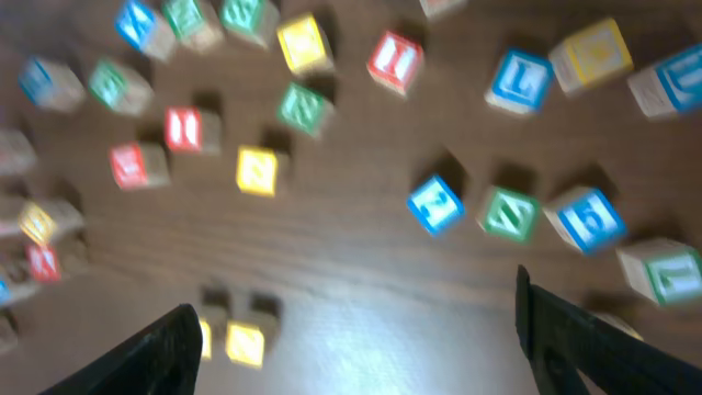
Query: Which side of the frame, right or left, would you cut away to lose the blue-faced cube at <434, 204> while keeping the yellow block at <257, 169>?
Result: Right
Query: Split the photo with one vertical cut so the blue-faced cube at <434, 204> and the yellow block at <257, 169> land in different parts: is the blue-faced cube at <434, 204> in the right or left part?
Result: Right
